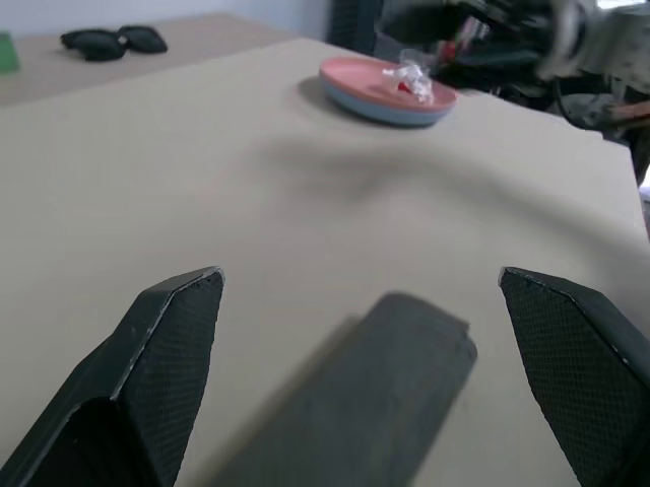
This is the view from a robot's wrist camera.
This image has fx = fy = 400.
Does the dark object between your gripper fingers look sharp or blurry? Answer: Blurry
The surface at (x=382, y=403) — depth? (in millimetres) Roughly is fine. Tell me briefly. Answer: Close to 201 millimeters.
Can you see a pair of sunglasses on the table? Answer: Yes, near the back.
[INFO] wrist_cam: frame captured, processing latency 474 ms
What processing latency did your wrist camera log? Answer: The logged processing latency was 474 ms.
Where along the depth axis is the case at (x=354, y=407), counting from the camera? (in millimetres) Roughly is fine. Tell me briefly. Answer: Roughly 197 millimeters.
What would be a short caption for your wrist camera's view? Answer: Gripper above a tabletop object
